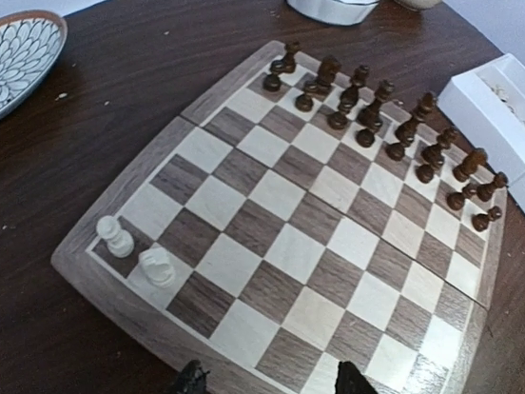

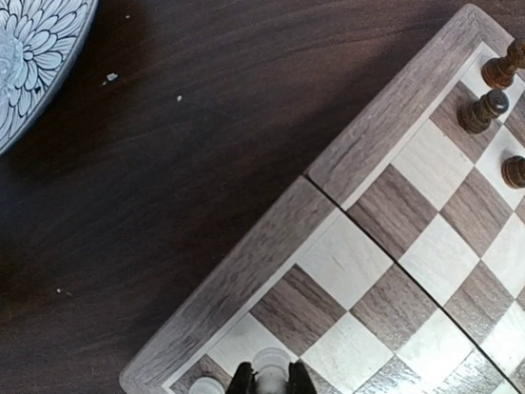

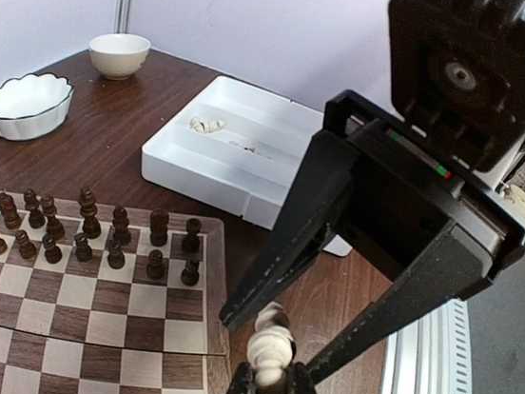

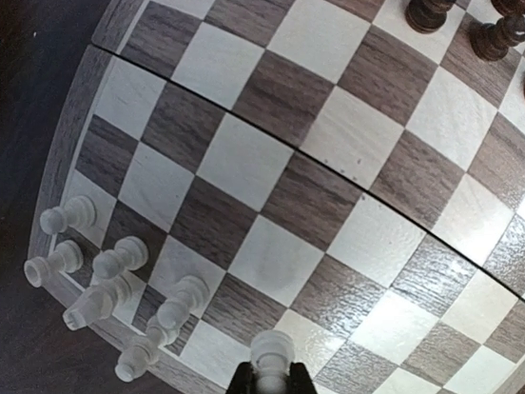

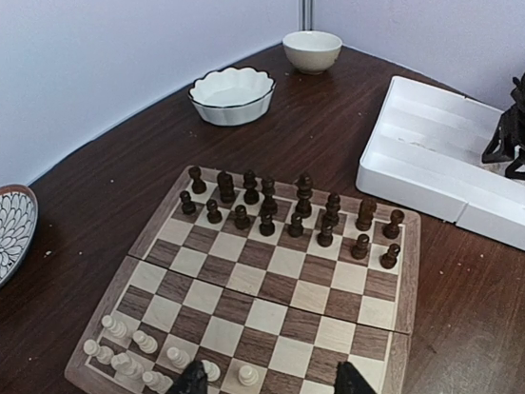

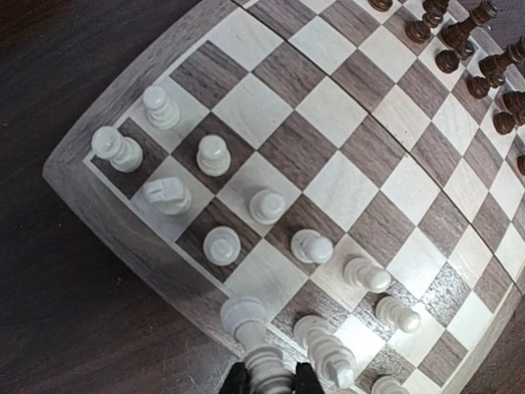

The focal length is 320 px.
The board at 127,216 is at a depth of 15 cm.
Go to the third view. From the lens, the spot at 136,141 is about 42 cm away.
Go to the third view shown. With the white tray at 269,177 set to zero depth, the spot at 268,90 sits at 29 cm.
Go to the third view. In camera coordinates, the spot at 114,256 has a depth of 24 cm.
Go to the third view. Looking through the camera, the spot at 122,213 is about 25 cm away.
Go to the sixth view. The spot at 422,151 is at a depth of 17 cm.
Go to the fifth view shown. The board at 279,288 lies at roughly 28 cm from the camera.
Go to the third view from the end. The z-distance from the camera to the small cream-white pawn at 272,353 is 9 cm.
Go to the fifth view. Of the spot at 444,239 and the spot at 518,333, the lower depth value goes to the spot at 518,333.
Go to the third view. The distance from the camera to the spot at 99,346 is 20 cm.
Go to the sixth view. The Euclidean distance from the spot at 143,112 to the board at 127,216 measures 5 cm.
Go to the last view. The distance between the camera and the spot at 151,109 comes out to 13 cm.
